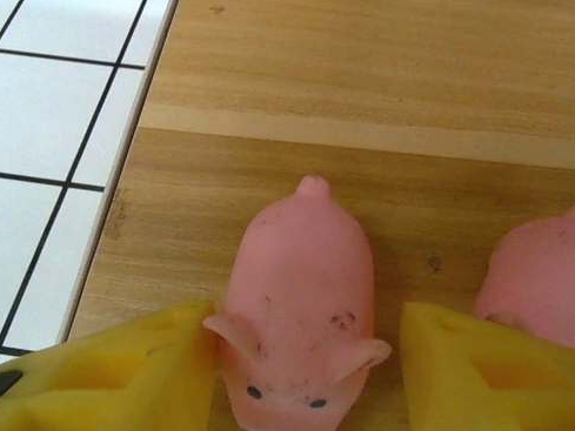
* **the pink pig @ column 301, row 305 distance (gripper tips):** 0.5 in
